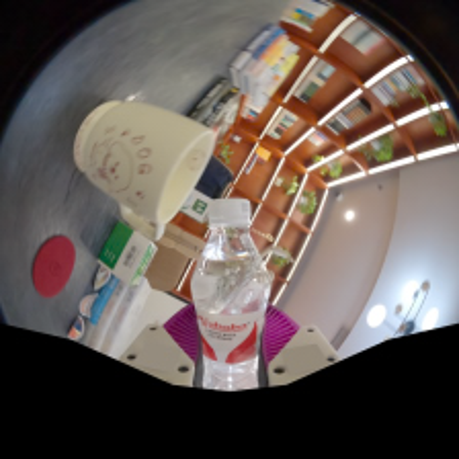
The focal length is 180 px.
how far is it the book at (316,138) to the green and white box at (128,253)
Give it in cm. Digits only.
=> 229.5
